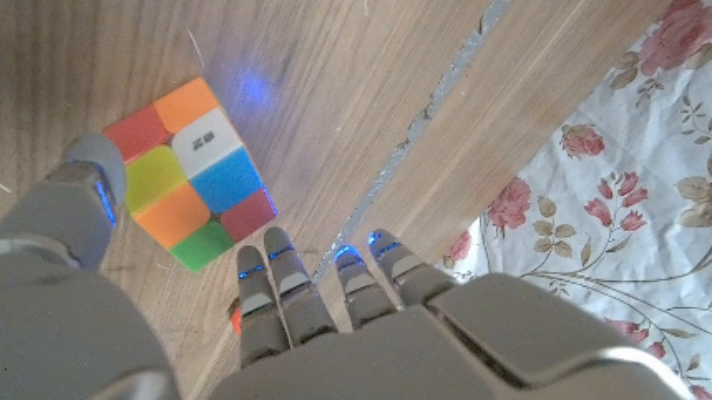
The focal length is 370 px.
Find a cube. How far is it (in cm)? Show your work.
Location: (193, 173)
Opposite edges: (129, 213), (243, 144)
Apparent span = sqrt((243 - 129)^2 + (213 - 144)^2) = 133 px
True span ≈ 4.8 cm
Depth = focal length * true span / apparent span = 370 * 4.8 / 133 = 13.4 cm
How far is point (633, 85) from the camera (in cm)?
38.2
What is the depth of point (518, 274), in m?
0.47
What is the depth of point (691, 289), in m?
0.35
